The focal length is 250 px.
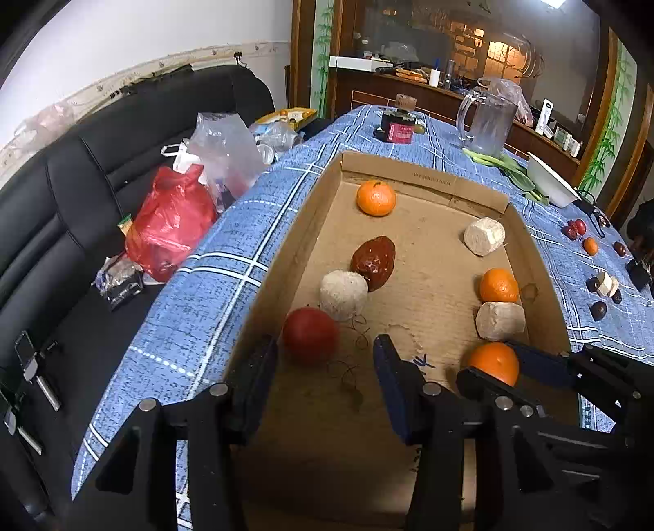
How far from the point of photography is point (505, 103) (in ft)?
0.946

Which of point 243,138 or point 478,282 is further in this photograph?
point 243,138

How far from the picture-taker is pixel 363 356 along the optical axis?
0.456ft

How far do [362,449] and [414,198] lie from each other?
0.789 feet

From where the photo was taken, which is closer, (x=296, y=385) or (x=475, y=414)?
(x=475, y=414)

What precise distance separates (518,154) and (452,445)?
111.6 cm

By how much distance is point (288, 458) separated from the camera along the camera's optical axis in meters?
0.100

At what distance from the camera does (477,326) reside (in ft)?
0.496

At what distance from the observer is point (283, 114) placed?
1.000 m

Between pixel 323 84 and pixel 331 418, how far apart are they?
4.983 feet

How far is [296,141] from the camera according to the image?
867 mm

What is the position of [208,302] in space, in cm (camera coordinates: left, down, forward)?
(7.3, 1.7, 14.4)

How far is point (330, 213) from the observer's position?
8.81 inches

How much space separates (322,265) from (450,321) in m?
0.101

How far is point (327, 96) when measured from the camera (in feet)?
3.436

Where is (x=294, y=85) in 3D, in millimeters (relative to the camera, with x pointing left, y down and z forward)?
(173, -1044, 1087)

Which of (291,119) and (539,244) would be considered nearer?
(539,244)
